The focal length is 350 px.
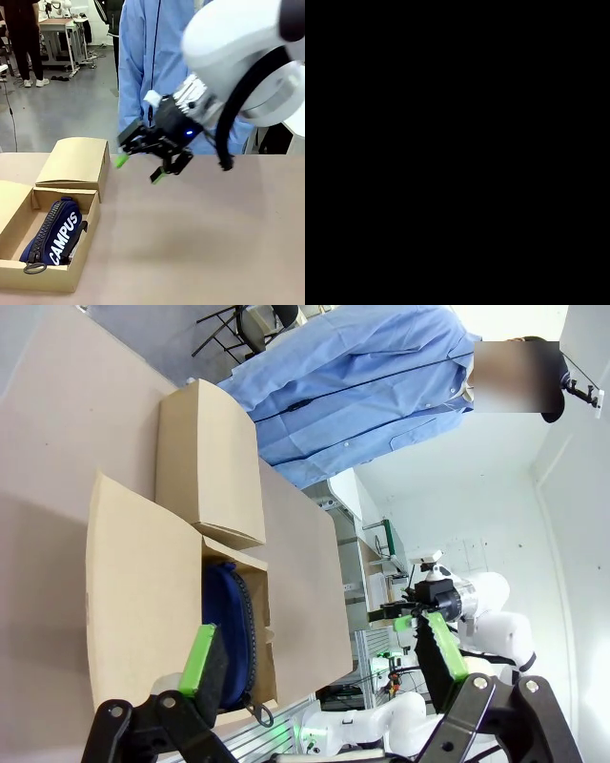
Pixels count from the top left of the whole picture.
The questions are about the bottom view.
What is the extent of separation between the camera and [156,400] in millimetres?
517

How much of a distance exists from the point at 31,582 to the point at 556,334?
3.469 meters

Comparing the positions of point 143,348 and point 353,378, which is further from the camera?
point 143,348

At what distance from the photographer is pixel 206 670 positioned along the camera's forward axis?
4.24 inches

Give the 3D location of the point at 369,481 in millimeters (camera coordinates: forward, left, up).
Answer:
(3864, -736, 661)

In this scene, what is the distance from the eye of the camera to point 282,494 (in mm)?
933

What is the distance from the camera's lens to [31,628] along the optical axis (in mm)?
265

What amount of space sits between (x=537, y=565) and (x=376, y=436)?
3191 millimetres

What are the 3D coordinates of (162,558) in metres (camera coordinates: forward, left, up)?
(0.339, 0.148, -0.020)

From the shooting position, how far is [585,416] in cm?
222.8

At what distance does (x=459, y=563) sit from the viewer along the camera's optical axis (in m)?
3.469

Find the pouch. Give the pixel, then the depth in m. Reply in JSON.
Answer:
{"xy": [221, 614], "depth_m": 0.481}

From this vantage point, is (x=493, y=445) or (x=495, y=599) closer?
(x=495, y=599)

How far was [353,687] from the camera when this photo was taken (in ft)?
6.789

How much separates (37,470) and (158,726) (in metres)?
0.362

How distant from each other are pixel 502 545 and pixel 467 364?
10.436 ft

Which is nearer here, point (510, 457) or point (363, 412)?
point (363, 412)

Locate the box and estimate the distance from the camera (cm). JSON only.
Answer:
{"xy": [144, 592], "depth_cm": 29.7}

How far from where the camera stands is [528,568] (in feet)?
10.210
